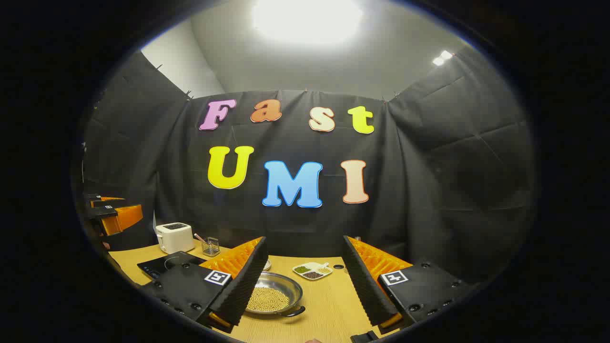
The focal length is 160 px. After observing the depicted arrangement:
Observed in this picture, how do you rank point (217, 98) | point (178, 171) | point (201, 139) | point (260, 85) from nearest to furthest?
point (178, 171) < point (201, 139) < point (217, 98) < point (260, 85)

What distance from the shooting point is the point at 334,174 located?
92.8 cm

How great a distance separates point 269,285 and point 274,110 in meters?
1.210

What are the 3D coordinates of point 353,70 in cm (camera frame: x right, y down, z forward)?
(60.3, -151.5, 144.5)

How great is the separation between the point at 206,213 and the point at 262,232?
41.0 cm

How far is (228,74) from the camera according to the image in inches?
60.63

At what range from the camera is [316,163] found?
941 mm

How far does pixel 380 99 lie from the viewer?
1.102 metres

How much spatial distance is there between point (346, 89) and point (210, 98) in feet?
5.785

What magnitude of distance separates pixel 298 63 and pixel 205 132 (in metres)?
1.518

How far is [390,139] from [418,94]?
46.3 cm

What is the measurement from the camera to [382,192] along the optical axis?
87.9 centimetres

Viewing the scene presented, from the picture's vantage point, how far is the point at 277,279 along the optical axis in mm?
491

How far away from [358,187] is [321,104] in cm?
75.3

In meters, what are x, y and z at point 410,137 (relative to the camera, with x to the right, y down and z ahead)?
(0.685, -0.278, 0.803)

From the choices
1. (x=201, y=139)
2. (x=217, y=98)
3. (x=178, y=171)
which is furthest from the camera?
(x=217, y=98)

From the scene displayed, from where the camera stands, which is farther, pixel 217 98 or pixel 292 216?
pixel 217 98

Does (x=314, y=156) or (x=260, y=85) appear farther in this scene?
(x=260, y=85)

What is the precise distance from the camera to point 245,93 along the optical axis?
1.088 metres

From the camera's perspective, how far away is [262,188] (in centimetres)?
89.8

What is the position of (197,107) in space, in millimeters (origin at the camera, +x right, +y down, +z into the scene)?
(-966, -684, 970)

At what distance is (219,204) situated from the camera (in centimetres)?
85.3

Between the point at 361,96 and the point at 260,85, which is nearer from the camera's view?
the point at 361,96
